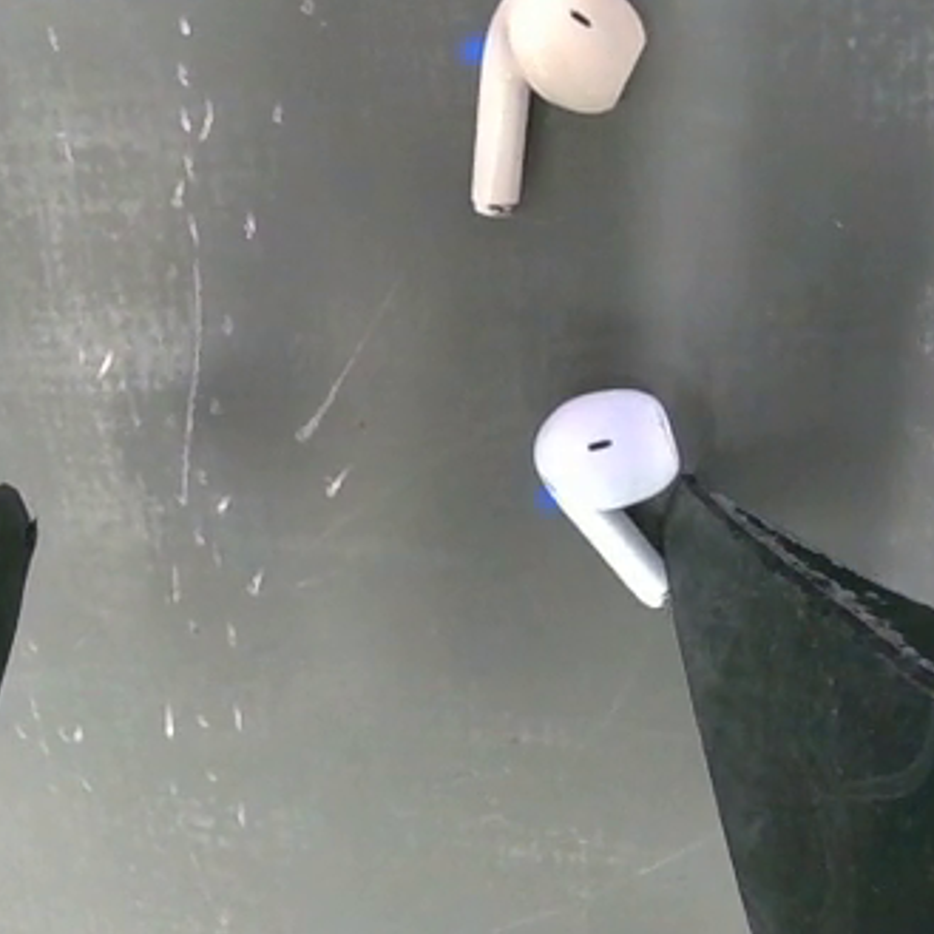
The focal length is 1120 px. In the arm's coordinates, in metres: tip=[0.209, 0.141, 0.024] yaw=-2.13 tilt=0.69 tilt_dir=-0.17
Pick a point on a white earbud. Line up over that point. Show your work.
White earbud: pixel (566, 38)
Going straight down, the gripper lands at: (377, 473)
Error right in the picture ≈ 0.026 m
Error up in the picture ≈ 0.061 m
Picture right, in the arm's axes = (cos(yaw), sin(yaw)) = (cos(-2.13), sin(-2.13)) = (-0.531, -0.848)
Picture up, in the arm's axes = (-sin(yaw), cos(yaw)) = (0.848, -0.531)
Move = error right · picture right + error up · picture up = 0.026 · (-0.531, -0.848) + 0.061 · (0.848, -0.531) = (0.038, -0.054) m
Goal = tip + move = (0.209, 0.141) + (0.038, -0.054) = (0.247, 0.087) m
Length of the move = √(0.038² + (-0.054)²) = 0.066 m
Already lined up (within 0.02 m)? 0.066 ≥ 0.02, so no
